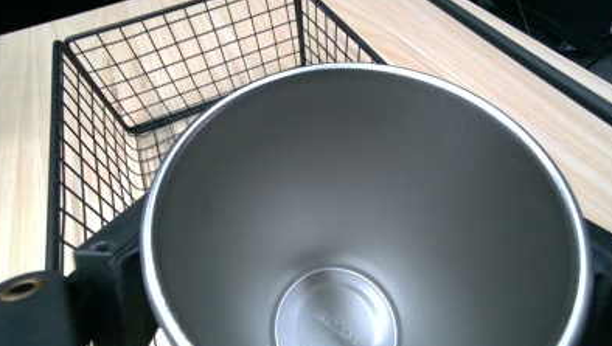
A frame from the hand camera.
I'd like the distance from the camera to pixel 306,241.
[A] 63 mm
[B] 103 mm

[B]

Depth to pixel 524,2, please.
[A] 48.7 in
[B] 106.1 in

[A]

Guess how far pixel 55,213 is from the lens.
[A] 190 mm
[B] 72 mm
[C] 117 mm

[C]

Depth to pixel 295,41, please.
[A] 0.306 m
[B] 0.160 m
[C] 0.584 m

[A]

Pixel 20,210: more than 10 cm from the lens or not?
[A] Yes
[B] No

[A]

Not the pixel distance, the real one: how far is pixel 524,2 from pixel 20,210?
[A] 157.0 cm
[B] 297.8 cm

[A]

